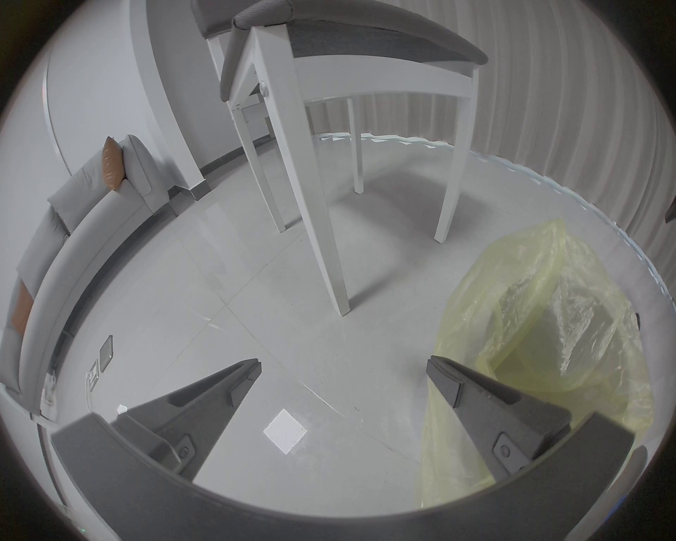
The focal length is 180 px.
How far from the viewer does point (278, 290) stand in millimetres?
442

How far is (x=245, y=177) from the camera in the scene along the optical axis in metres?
1.07

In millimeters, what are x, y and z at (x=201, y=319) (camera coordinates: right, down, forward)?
(-373, 131, 417)

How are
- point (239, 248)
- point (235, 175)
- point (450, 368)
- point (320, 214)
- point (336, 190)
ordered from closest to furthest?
point (450, 368), point (320, 214), point (239, 248), point (336, 190), point (235, 175)

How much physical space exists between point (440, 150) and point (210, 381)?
56.83 inches

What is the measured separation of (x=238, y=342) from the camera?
365 mm

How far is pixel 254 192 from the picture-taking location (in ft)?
2.84

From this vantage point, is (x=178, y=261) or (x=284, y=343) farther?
(x=178, y=261)

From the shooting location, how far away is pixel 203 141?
1.34 metres

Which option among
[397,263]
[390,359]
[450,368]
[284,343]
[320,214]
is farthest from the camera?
[397,263]

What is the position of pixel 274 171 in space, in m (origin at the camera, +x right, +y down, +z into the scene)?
(-0.406, -0.638, 1.033)

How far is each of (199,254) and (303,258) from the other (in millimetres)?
453

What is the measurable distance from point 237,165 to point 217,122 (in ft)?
2.14

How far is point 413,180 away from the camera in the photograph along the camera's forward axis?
2.320 feet

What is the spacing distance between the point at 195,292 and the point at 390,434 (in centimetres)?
62.3

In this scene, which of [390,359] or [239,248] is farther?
[239,248]

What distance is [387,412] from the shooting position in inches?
9.85

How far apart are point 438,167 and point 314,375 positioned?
3.382ft

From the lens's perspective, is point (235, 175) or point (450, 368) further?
point (235, 175)

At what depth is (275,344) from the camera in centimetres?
35.4

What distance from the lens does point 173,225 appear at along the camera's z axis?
869 mm

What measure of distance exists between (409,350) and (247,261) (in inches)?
19.63

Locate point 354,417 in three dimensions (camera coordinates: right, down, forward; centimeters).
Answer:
(2.6, 24.1, 25.4)
